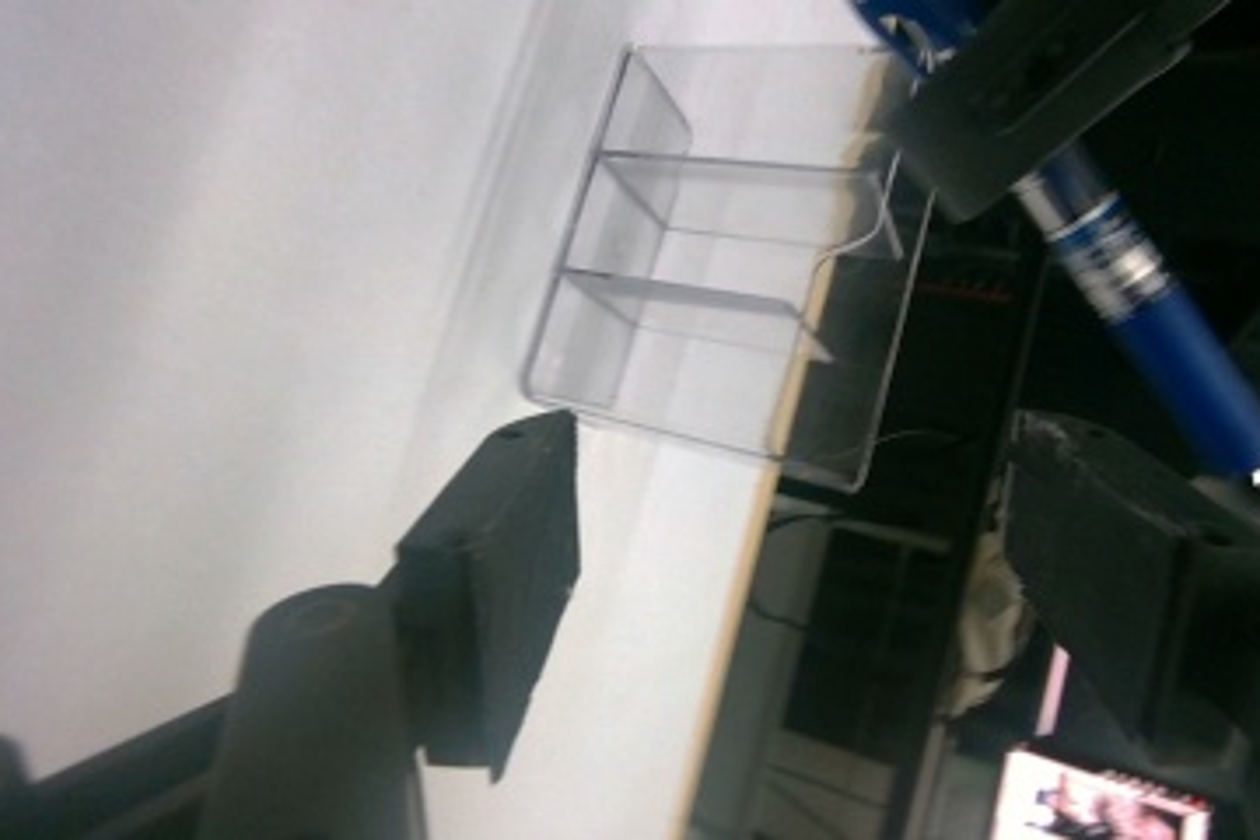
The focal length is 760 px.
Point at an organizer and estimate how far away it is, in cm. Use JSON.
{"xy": [715, 341], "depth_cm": 21.9}
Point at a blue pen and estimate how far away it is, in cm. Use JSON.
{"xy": [1107, 253], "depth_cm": 13.5}
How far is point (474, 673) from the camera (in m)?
0.06
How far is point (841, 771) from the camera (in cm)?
178.9
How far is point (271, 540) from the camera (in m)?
0.17
